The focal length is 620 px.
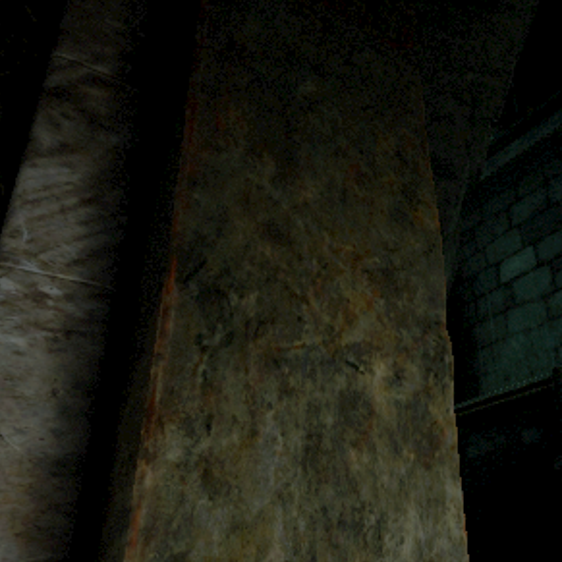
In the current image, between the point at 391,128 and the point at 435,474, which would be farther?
the point at 391,128

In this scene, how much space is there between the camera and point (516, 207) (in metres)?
13.3

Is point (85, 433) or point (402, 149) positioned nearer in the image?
point (85, 433)

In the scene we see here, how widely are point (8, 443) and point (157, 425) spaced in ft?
0.90

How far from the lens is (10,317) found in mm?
1114

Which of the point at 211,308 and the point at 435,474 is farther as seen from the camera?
the point at 435,474

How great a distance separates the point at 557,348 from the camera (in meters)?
11.5

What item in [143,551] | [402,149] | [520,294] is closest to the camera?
[143,551]

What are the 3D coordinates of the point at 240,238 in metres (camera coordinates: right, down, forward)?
(-0.07, -0.08, 1.10)

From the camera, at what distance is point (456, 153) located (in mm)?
3171

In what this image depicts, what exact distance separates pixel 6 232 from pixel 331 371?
0.62 m

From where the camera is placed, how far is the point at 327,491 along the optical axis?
1.00 metres

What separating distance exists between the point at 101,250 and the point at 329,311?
0.45 meters

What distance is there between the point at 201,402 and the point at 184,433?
0.17 ft

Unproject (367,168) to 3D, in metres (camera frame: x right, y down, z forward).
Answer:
(0.19, -0.24, 1.33)

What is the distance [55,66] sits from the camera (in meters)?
1.34

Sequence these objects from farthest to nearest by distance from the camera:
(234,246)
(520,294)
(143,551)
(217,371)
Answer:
(520,294), (234,246), (217,371), (143,551)

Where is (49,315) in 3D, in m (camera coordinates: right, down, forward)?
(-0.39, 0.06, 1.14)

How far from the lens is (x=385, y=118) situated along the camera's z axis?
56.3 inches

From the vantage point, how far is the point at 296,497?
0.97 meters

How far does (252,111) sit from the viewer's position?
1235 mm

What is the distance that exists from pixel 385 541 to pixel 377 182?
72 cm

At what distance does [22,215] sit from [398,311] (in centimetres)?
71
